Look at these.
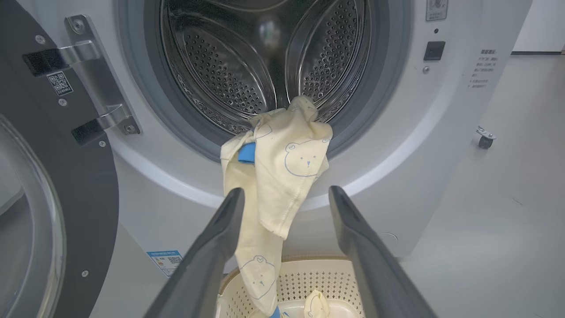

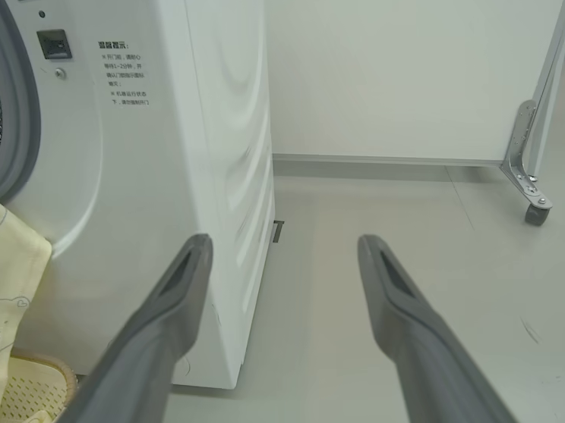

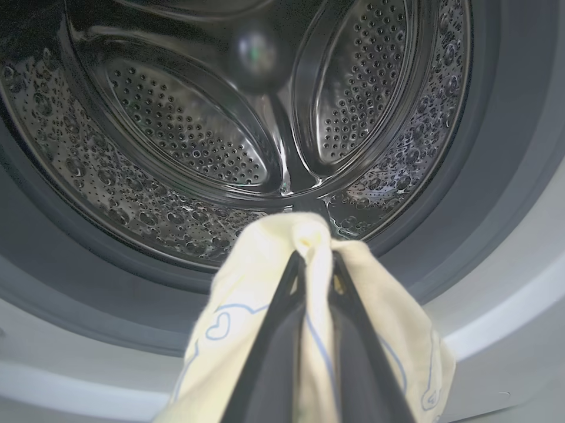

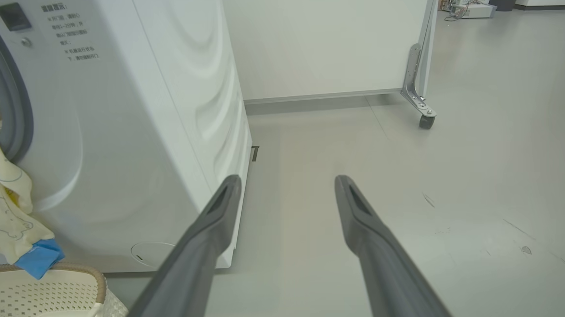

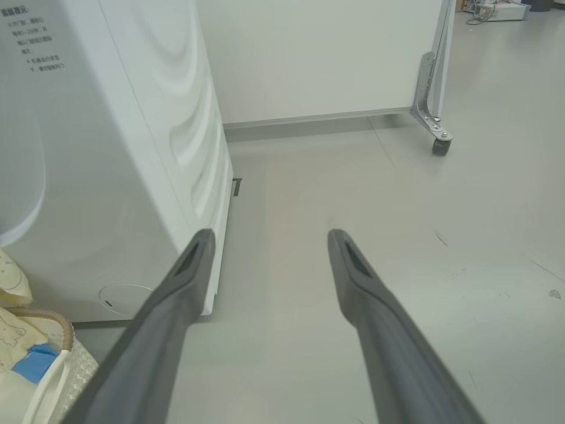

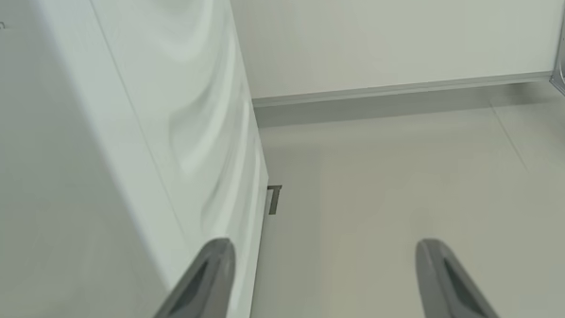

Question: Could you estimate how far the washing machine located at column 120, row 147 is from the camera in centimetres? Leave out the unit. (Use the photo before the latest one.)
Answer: 26.0

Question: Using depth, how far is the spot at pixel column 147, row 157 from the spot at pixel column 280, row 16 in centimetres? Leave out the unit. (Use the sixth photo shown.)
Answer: 62.5

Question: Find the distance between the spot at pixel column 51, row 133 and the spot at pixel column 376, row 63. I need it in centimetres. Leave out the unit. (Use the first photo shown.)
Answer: 33.0

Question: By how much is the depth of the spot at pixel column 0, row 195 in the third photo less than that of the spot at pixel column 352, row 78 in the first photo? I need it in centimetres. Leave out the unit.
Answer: 11.1

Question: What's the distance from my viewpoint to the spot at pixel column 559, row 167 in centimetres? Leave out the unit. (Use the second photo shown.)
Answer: 111.7

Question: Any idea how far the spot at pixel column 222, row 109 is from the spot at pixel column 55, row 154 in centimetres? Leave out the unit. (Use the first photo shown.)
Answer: 19.0

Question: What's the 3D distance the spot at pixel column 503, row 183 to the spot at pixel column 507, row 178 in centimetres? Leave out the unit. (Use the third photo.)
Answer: 0.3

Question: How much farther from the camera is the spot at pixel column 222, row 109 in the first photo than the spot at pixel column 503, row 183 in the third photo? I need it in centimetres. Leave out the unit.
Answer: 19.1

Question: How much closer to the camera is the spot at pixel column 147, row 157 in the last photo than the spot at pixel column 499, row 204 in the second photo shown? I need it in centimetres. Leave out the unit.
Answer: 59.7

